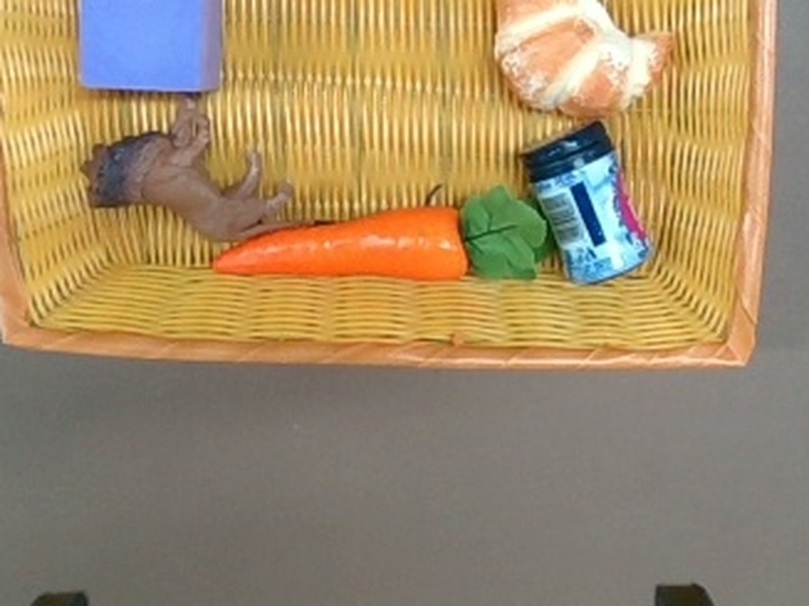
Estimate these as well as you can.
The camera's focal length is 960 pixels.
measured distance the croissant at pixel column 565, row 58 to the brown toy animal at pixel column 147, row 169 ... 0.227 m
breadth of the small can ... 0.041 m
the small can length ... 0.077 m
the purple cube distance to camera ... 0.464 m
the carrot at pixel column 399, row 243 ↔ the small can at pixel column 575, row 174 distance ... 0.099 m
